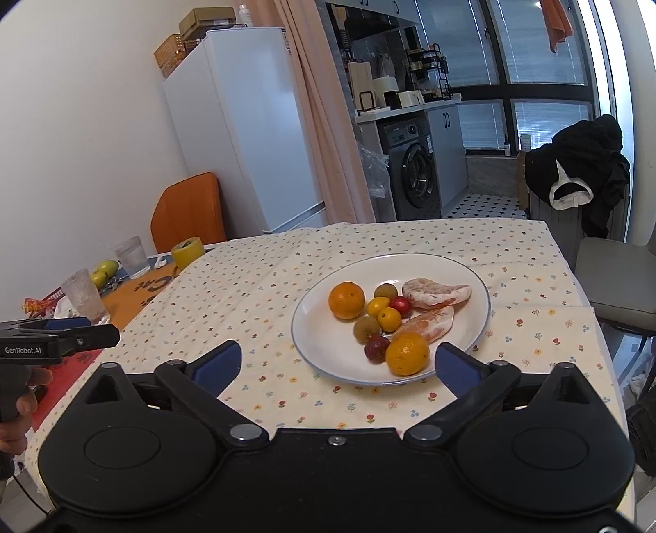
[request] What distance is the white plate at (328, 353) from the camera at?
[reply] 305 millimetres
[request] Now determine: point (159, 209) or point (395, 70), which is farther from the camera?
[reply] Point (395, 70)
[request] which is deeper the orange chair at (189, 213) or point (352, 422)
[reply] The orange chair at (189, 213)
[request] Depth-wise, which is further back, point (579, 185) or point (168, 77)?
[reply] Point (168, 77)
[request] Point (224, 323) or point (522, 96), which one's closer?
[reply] Point (224, 323)
